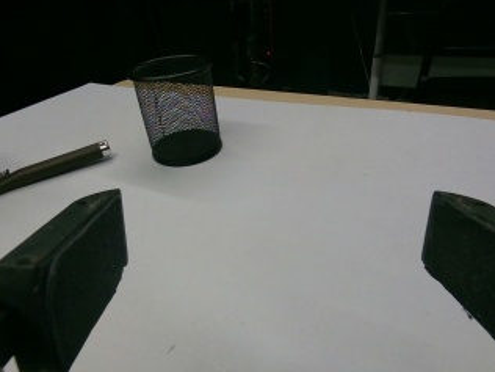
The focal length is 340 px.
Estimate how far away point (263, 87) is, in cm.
214.2
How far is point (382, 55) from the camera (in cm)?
156.0
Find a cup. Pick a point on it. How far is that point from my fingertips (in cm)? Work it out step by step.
Where the fingertips would meet: at (270, 203), depth: about 11.2 cm
Cup: at (171, 79), depth: about 31.8 cm
Ahead = object depth - fingertip depth = 31.8 - 11.2 = 20.6 cm
Right of the fingertips: about -7.6 cm
Down from the fingertips: about -10.3 cm
Straight-line distance = sqrt(ahead^2 + right^2 + down^2) = sqrt(20.6^2 + (-7.6)^2 + (-10.3)^2) = 24.3 cm
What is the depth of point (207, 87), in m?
0.346
